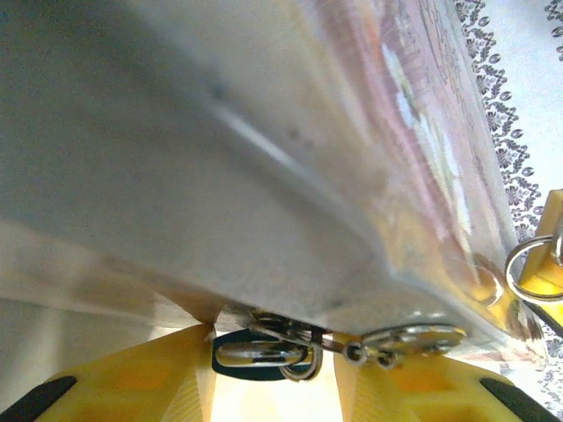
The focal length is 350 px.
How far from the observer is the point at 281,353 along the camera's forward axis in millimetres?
86

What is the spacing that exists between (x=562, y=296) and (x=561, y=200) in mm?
24

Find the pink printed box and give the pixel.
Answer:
(290,149)

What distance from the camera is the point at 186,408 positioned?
0.062 metres

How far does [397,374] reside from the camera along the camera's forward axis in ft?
0.231

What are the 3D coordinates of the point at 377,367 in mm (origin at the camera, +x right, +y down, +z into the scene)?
(21, 31, 70)

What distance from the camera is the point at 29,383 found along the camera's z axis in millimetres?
74

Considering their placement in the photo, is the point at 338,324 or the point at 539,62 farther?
the point at 539,62

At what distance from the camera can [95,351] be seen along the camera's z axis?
0.282ft

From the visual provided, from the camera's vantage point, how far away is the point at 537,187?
1.666 ft

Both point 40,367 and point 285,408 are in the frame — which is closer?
point 40,367

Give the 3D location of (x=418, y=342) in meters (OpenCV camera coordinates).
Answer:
(0.031, 0.028, 0.074)

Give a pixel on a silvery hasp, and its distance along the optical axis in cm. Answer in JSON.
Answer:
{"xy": [409, 338], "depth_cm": 7.3}

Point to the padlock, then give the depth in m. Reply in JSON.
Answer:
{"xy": [256, 356], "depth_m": 0.087}

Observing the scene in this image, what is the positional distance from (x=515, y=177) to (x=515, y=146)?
4.6 centimetres

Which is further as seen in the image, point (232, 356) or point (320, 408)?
point (320, 408)

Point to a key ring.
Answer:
[530, 260]

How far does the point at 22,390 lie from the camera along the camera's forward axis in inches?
2.89

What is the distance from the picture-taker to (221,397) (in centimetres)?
11.3

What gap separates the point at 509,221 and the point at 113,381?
61.2 centimetres
